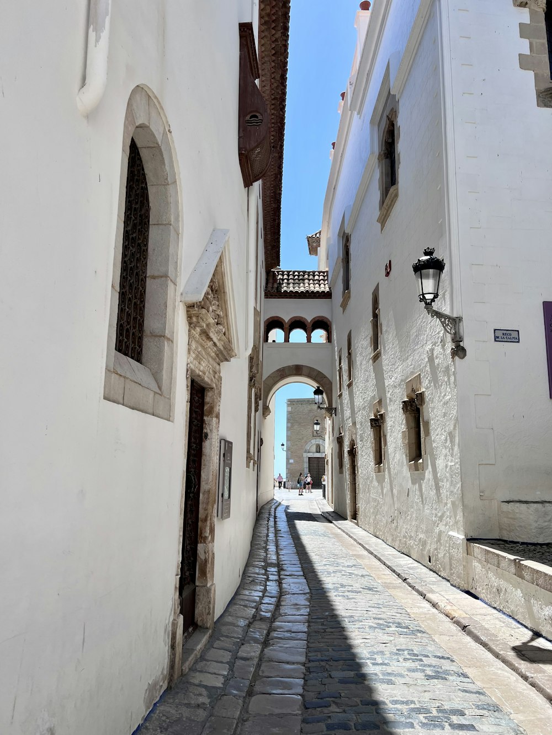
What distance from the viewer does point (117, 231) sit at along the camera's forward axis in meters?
2.58

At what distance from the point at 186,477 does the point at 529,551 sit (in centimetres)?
326

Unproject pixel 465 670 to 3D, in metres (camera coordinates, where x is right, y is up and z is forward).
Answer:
(1.33, -2.13, 4.16)

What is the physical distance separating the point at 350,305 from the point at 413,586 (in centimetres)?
960

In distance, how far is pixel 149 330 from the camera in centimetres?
337

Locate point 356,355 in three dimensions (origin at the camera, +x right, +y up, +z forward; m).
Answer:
(1.96, 0.29, 14.34)

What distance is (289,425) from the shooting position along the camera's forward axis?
42.3 m

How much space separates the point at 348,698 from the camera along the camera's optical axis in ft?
12.0

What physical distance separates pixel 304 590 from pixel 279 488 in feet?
128

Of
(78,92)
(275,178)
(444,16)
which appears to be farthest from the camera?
(275,178)

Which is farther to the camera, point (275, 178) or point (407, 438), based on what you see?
point (275, 178)

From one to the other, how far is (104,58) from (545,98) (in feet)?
23.3

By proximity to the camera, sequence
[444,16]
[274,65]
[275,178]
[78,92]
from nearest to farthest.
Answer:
[78,92]
[444,16]
[274,65]
[275,178]

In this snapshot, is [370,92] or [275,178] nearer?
[370,92]

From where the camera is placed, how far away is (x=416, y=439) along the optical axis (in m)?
8.63

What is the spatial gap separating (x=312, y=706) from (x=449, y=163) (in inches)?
239

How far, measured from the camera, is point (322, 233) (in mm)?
25531

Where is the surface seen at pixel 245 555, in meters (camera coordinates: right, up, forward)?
(-0.43, -2.67, 8.40)

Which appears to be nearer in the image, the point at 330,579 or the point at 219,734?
the point at 219,734

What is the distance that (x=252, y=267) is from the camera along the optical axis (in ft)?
27.9

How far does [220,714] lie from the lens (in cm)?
328

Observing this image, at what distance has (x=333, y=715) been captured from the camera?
134 inches

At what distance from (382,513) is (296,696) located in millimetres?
7527
